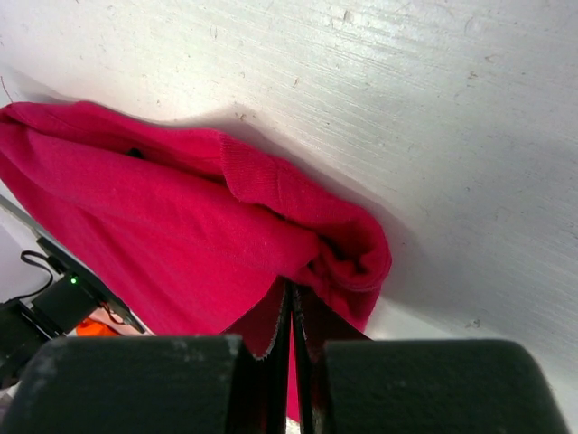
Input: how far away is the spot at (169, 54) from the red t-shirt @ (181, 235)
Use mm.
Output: 68 mm.
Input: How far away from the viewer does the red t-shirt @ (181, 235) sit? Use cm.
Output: 14.6 cm.
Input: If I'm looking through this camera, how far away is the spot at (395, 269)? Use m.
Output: 0.119 m.
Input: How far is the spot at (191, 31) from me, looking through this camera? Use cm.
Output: 10.1 cm.
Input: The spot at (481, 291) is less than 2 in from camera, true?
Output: No.
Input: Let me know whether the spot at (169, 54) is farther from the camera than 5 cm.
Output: Yes.
